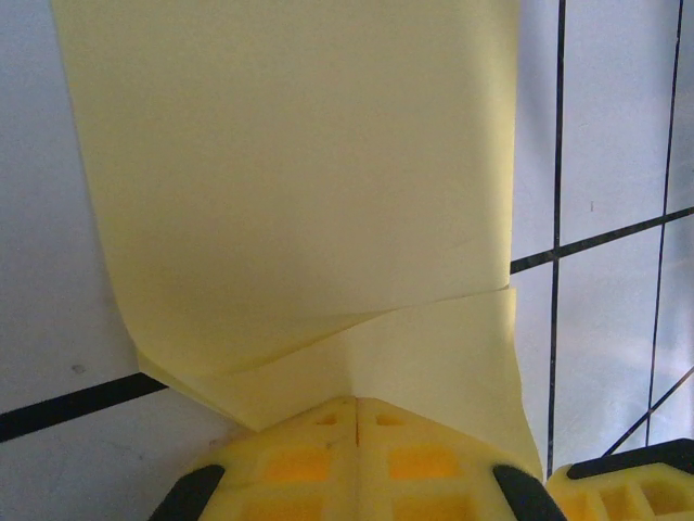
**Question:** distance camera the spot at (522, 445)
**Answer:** 143 millimetres

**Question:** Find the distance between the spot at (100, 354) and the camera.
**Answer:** 64 millimetres

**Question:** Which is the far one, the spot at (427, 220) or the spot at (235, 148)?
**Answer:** the spot at (427, 220)

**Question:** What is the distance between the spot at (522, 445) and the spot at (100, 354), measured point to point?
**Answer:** 133 millimetres

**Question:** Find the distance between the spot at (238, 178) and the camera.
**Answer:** 73 millimetres

